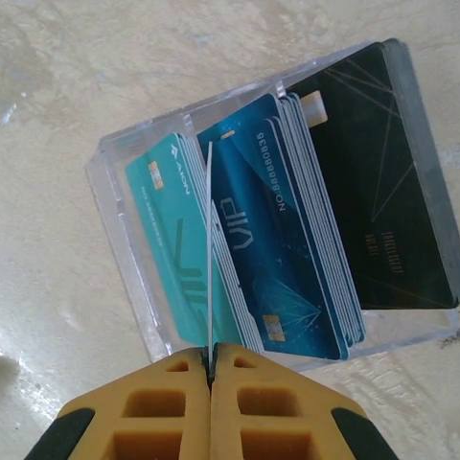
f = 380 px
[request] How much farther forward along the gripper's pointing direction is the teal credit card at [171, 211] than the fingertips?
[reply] ~2.6 in
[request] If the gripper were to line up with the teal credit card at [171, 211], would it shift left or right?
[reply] Left
